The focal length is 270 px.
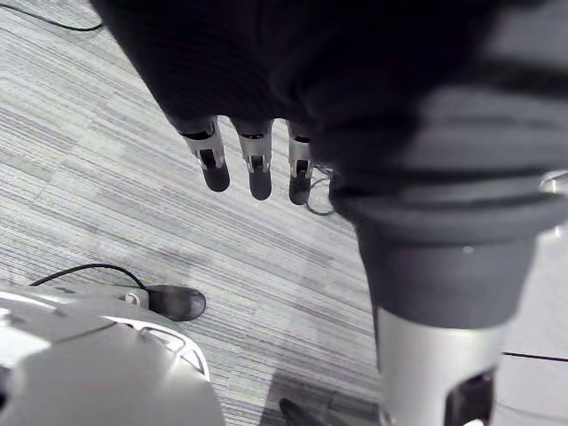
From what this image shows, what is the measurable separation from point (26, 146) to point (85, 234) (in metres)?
0.206

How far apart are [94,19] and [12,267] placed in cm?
57.6

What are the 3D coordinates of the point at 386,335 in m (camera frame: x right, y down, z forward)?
(0.026, 0.031, 0.074)

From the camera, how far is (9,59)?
53.2cm

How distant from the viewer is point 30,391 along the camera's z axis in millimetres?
106

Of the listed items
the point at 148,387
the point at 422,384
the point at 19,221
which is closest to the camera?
the point at 422,384

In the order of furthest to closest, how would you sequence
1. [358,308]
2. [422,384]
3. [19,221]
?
[358,308] → [19,221] → [422,384]

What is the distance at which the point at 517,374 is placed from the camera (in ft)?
1.886

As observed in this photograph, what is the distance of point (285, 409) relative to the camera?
22.60 inches

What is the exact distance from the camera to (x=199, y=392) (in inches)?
6.24

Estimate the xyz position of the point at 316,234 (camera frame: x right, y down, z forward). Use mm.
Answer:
(68, 32, 715)

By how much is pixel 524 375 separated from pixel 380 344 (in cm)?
73.7

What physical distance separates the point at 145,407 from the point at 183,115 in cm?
13.0

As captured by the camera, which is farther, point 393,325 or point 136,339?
point 136,339

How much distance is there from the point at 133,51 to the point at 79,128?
2.131 ft

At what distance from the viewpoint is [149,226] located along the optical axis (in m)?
0.564

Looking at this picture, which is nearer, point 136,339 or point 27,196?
point 136,339

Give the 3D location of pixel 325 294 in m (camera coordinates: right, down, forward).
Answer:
(0.087, 0.182, 0.680)

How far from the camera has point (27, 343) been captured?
131mm

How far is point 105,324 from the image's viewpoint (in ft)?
0.620

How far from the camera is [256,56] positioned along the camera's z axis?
0.063 m

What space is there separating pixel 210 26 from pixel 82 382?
152 millimetres
